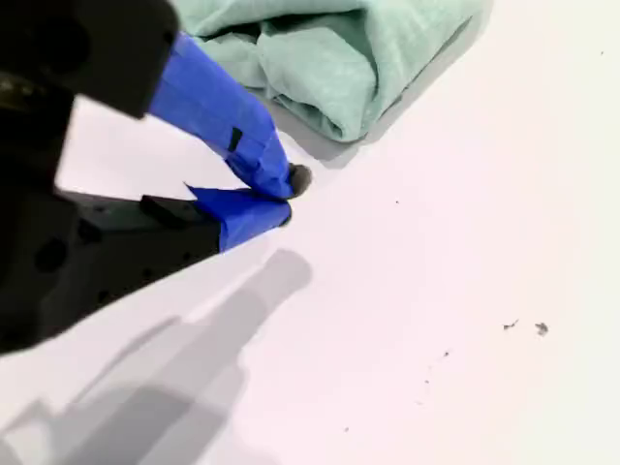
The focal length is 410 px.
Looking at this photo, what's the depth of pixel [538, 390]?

0.104 metres.

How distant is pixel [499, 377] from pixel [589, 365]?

0.021 metres.

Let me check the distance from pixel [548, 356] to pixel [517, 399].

0.015 metres.

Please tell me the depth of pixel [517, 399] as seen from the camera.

0.104 metres.

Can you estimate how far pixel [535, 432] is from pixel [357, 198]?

0.089 metres.

